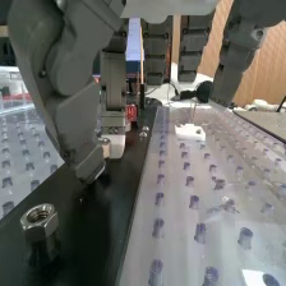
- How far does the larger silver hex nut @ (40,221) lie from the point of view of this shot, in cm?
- 7.6 centimeters from the camera.
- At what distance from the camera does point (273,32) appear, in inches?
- Roughly 93.2 inches from the viewpoint.
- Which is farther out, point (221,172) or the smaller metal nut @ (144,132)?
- The farther one is the smaller metal nut @ (144,132).
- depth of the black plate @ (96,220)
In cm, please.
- Close to 9.8 centimeters.
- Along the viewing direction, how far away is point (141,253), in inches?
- I'd say 3.4 inches.
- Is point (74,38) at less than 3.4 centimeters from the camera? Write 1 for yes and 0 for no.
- 0
